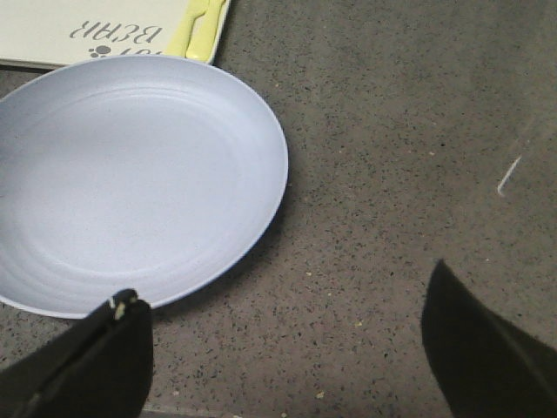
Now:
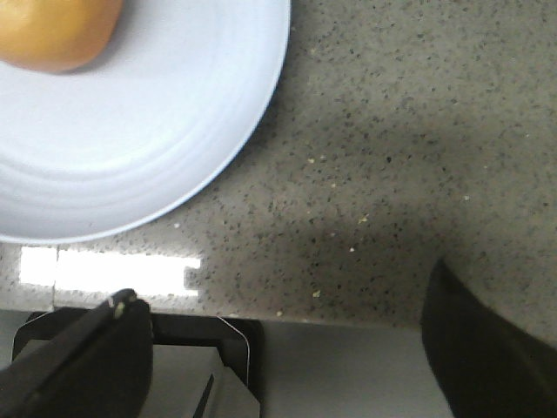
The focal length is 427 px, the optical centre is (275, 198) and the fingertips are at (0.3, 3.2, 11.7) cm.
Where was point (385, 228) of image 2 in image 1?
[380, 333]
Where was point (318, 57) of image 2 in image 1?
[310, 202]
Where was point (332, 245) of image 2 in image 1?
[333, 347]
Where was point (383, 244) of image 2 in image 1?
[380, 347]
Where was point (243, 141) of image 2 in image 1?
[250, 246]
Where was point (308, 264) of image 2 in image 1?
[311, 365]
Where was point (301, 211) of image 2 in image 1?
[302, 315]
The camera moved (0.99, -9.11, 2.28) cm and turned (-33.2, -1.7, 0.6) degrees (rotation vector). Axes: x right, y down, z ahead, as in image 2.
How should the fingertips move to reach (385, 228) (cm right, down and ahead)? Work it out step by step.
Same point in image 1: (380, 333)
Lens distortion: small
Without the rotation = (380, 333) rotated by (33.2, 1.7, -0.6) degrees = (393, 77)
Shift in y = 77 − 228 = -151 px
Pixels from centre = 77 − 198 = -121 px
Depth = (focal length × move down − pixels from centre × move ahead) / shift = (427 × (-9.11) − (-121) × 2.28) / (-151) = (-3889.97 − (-275.88)) / (-151) = -3614.09 / (-151) = 23.9 cm
Right of the camera = (x − centre x) × depth / focal length = (385 − 275) × 23.9 / 427 = 6.2 cm
Down from the camera = (y − centre y) × depth / focal length = (228 − 198) × 23.9 / 427 = 1.7 cm
Offset = (right, down, depth) − fingertips = (6.2, 1.7, 23.9) − (0.3, 3.2, 11.7) = (5.9, -1.5, 12.2) cm
If I closed now, would that point be between the fingertips? no
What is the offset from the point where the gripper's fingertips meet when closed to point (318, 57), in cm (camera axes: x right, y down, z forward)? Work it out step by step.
Same point in image 1: (310, 202)
Lens distortion: small
Without the rotation = (310, 202) rotated by (33.2, 1.7, -0.6) degrees = (330, -77)
Shift in y = -77 − 57 = -134 px
Pixels from centre = -77 − 198 = -275 px
Depth = (focal length × move down − pixels from centre × move ahead) / shift = (427 × (-9.11) − (-275) × 2.28) / (-134) = (-3889.97 − (-627)) / (-134) = -3262.97 / (-134) = 24.4 cm
Right of the camera = (x − centre x) × depth / focal length = (318 − 275) × 24.4 / 427 = 2.5 cm
Down from the camera = (y − centre y) × depth / focal length = (57 − 198) × 24.4 / 427 = -8.1 cm
Offset = (right, down, depth) − fingertips = (2.5, -8.1, 24.4) − (0.3, 3.2, 11.7) = (2.2, -11.3, 12.7) cm
If I closed now, would that point be between the fingertips? no
